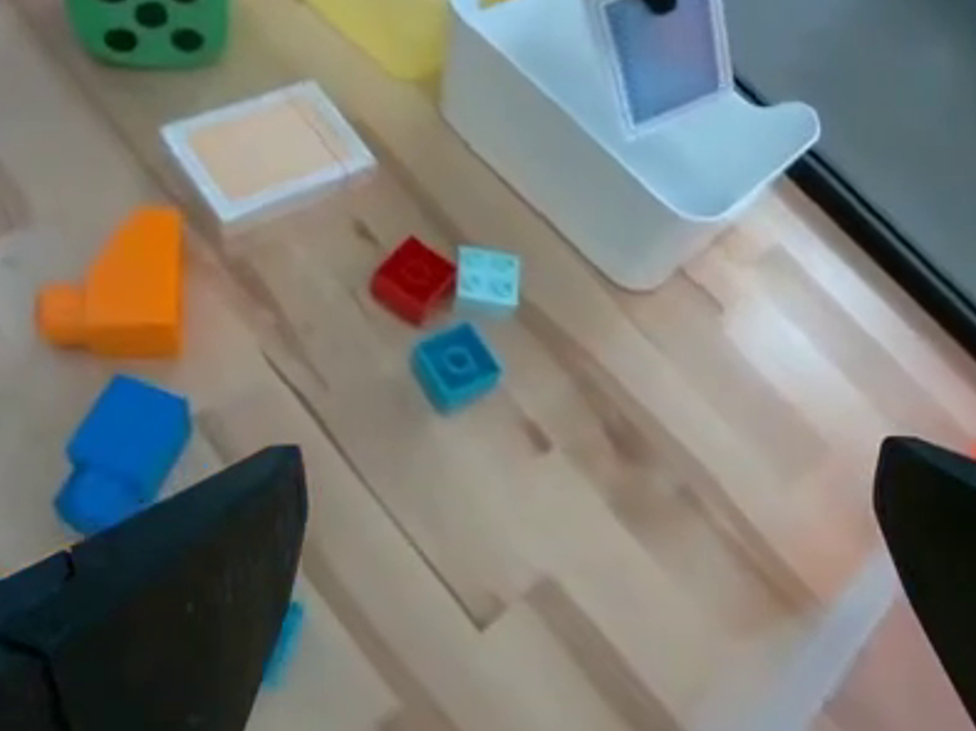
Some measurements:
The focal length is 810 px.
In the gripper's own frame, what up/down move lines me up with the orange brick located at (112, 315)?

down by 0.052 meters

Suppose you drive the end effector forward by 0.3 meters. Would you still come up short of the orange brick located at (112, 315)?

no

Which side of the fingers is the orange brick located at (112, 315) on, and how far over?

left by 0.192 meters

